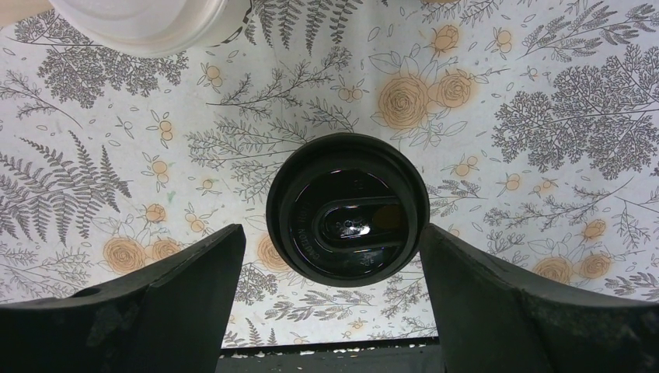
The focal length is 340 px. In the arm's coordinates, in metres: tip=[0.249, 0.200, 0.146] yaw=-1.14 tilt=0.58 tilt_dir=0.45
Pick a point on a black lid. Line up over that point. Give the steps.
Black lid: pixel (349, 209)
Where the gripper would land: (331, 219)
Gap right in the image ≈ 0.009 m
Gap up in the image ≈ 0.005 m
Image right, in the arm's axes = (cos(yaw), sin(yaw)) = (cos(-1.14), sin(-1.14)) = (0.418, -0.909)
Image up, in the arm's axes = (-sin(yaw), cos(yaw)) = (0.909, 0.418)
Move = gap right × image right + gap up × image up = 0.009 × (0.418, -0.909) + 0.005 × (0.909, 0.418) = (0.008, -0.006) m
Goal = tip + move = (0.249, 0.200) + (0.008, -0.006) = (0.257, 0.194) m
Distance to move = √(0.008² + (-0.006)²) = 0.010 m
Already lined up (within 0.02 m)? 0.010 < 0.02, so yes
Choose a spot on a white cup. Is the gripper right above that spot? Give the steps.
White cup: pixel (151, 29)
Where the gripper would land: (331, 219)
Gap right in the image ≈ -0.079 m
Gap up in the image ≈ 0.087 m
Image right, in the arm's axes = (cos(yaw), sin(yaw)) = (cos(-1.14), sin(-1.14)) = (0.418, -0.909)
Image up, in the arm's axes = (-sin(yaw), cos(yaw)) = (0.909, 0.418)
Move = gap right × image right + gap up × image up = -0.079 × (0.418, -0.909) + 0.087 × (0.909, 0.418) = (0.046, 0.108) m
Goal = tip + move = (0.249, 0.200) + (0.046, 0.108) = (0.295, 0.308) m
Distance to move = √(0.046² + 0.108²) = 0.117 m
Lined up (within 0.02 m)? 0.117 ≥ 0.02, so no
